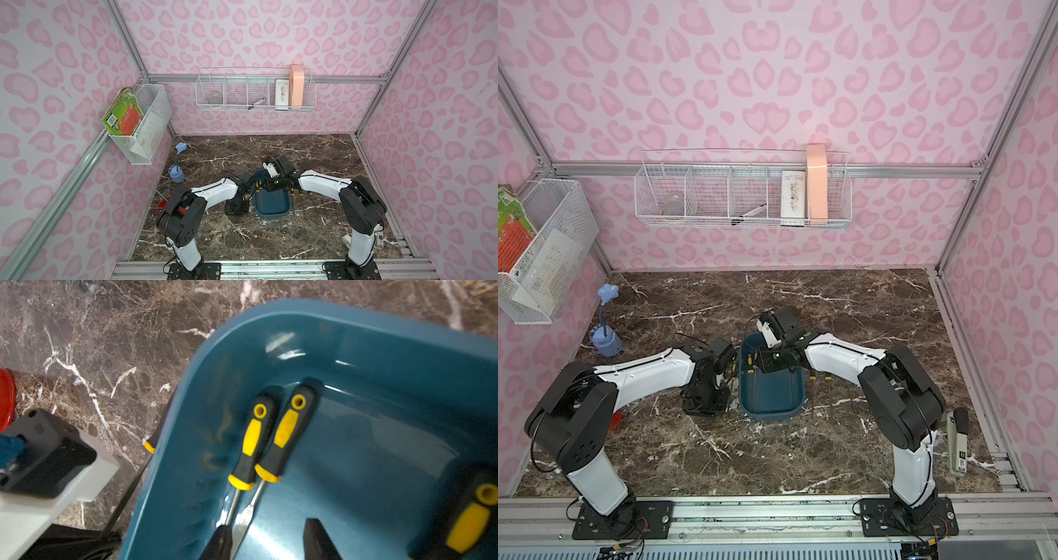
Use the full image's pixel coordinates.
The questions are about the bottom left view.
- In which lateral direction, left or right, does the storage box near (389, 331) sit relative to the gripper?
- The answer is right.
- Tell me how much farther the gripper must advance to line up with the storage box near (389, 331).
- Approx. 1.7 cm.
